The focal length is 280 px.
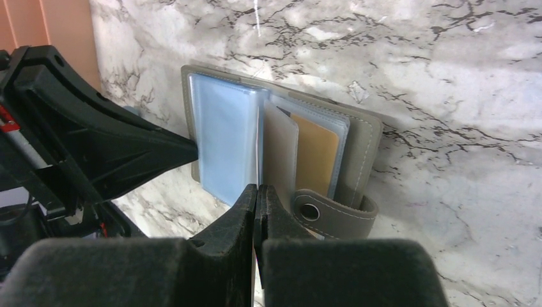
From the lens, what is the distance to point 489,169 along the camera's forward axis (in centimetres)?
11.9

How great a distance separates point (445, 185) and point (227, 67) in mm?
152

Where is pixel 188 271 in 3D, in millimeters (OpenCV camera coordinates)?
(-10, 14, 33)

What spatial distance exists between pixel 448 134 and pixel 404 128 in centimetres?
1.9

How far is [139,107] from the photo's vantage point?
11.36 inches

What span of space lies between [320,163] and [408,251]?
113 mm

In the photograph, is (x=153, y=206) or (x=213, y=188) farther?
(x=153, y=206)

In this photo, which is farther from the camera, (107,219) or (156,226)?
(107,219)

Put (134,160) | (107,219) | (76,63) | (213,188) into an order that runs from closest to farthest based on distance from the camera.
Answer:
1. (134,160)
2. (213,188)
3. (76,63)
4. (107,219)

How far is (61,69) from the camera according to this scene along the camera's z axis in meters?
0.17

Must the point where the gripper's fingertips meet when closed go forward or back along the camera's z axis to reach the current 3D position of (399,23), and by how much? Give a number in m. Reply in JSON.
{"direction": "back", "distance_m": 0.025}

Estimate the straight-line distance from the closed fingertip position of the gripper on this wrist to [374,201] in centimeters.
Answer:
6.4

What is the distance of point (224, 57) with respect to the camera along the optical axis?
7.67 inches

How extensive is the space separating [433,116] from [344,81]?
46 millimetres

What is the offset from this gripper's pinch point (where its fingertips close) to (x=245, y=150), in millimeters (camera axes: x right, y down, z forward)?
(-12, -22, 39)

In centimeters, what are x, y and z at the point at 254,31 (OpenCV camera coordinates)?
(-1.2, -7.7, 17.3)

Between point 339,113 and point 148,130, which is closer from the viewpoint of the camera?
point 339,113

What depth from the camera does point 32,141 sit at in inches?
5.84

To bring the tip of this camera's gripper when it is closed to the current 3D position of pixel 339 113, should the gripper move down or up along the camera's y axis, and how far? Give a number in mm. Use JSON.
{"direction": "up", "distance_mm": 39}

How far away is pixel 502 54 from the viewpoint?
106 millimetres

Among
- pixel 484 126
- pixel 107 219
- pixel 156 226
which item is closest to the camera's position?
pixel 484 126

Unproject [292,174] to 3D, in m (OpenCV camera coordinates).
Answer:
(0.010, 0.010, 0.143)

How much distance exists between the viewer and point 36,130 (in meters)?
0.15

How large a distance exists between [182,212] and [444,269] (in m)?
0.24

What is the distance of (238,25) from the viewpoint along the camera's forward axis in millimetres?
179

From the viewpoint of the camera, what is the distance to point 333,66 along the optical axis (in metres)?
0.15

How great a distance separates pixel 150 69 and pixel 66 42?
11.3 centimetres
